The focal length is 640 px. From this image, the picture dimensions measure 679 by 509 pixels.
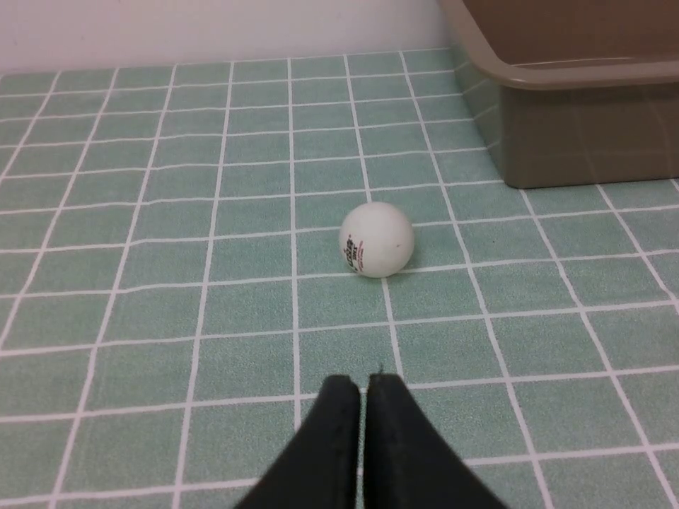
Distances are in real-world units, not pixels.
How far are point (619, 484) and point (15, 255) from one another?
1.044 ft

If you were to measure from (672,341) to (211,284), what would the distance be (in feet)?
0.756

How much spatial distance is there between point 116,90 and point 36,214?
0.161m

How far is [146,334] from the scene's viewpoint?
309mm

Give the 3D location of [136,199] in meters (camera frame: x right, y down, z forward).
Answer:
(-0.124, -0.034, 0.394)

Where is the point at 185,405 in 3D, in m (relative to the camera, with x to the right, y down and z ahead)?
(-0.067, 0.066, 0.277)

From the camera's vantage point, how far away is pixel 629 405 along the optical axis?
0.277 metres

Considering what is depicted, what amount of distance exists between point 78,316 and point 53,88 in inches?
10.50

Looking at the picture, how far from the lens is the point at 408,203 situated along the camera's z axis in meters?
0.391

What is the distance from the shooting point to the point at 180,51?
540mm

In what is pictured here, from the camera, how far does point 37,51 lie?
1.738 ft

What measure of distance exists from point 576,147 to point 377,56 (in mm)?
239

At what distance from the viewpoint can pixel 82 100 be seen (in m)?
0.492

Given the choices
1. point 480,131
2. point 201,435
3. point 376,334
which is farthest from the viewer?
point 480,131

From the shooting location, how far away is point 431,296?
328mm

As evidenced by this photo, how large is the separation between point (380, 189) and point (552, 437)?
19.1cm

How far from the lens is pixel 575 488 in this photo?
0.813 ft

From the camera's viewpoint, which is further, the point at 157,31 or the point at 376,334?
the point at 157,31

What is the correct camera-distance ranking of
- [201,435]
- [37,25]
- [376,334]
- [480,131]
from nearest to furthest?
[201,435] < [376,334] < [480,131] < [37,25]

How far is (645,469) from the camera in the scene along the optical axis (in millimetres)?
254

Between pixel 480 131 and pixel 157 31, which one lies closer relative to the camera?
pixel 480 131

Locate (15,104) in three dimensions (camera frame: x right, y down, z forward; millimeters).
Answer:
(-242, -112, 486)
